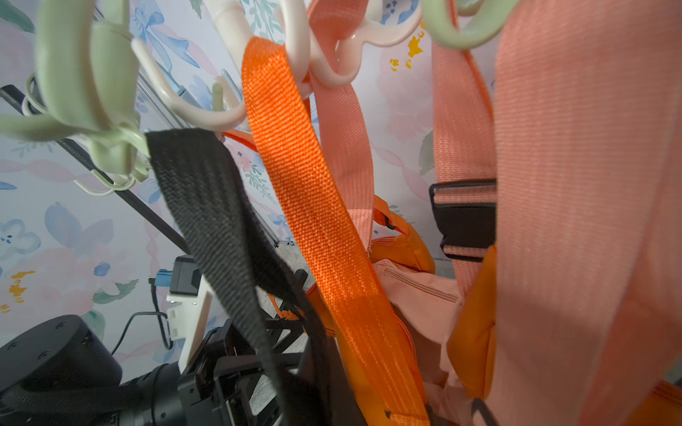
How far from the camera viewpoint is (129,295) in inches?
23.31

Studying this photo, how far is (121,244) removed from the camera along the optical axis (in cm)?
58.0

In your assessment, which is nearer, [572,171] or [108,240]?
[572,171]

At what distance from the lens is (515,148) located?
0.07m

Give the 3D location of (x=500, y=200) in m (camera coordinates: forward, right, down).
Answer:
(0.077, 0.056, -0.004)

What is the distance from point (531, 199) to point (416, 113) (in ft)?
1.14

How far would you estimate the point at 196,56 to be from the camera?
19.71 inches

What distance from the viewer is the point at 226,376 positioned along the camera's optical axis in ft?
0.61

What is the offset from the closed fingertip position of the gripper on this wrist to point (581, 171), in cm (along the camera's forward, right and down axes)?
(-3.6, 6.3, -6.0)

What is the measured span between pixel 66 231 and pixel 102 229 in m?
0.06

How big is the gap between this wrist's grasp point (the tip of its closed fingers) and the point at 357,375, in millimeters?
60

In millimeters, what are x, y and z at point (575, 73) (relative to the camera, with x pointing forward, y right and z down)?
(55, 57, -30)

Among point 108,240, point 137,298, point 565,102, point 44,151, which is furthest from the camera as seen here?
point 137,298

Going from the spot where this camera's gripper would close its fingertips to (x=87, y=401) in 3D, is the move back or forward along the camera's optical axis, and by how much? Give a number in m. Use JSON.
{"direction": "forward", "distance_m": 0.073}

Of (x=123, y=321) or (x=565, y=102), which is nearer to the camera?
(x=565, y=102)

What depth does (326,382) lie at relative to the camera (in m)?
0.07

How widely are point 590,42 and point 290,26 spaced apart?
3.08 inches

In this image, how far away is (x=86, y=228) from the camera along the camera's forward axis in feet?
1.74

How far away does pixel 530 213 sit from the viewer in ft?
0.23

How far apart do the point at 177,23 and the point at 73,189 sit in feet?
1.30

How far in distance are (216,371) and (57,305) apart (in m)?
0.57

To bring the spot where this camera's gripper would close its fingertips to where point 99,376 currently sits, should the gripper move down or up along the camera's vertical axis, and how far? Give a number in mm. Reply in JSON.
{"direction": "down", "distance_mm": 63}

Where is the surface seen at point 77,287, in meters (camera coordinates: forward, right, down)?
(0.521, -0.543, 0.150)

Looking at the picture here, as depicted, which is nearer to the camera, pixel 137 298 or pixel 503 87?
pixel 503 87

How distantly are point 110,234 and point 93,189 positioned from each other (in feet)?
0.33

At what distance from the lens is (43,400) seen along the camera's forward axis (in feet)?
0.49

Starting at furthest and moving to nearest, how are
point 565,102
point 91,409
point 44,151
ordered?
point 44,151
point 91,409
point 565,102
